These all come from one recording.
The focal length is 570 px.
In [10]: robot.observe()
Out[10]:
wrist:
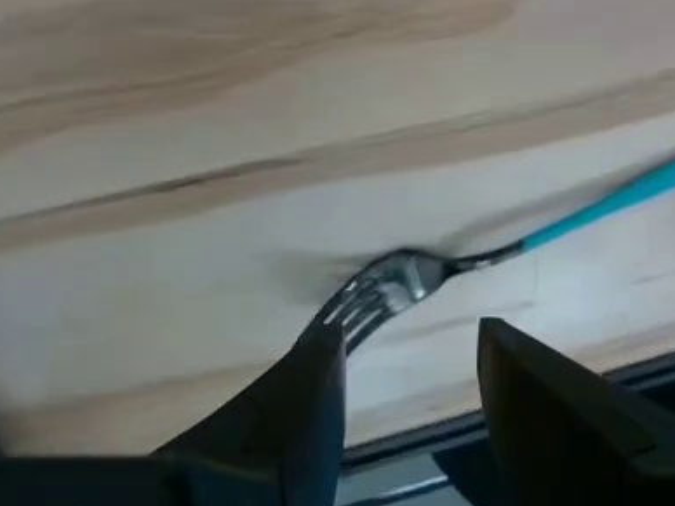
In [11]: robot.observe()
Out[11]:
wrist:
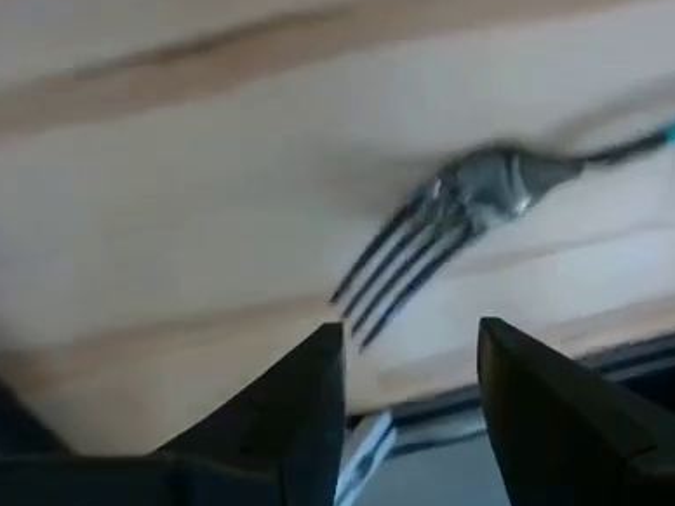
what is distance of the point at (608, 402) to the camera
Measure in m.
About 0.070 m from the camera.

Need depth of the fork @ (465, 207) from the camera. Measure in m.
0.159 m.

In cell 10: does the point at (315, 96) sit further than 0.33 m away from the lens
no

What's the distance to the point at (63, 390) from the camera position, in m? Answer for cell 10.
Approximately 0.209 m.

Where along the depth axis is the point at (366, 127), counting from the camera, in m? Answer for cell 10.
Close to 0.168 m.

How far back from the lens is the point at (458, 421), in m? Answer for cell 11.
0.233 m or so.

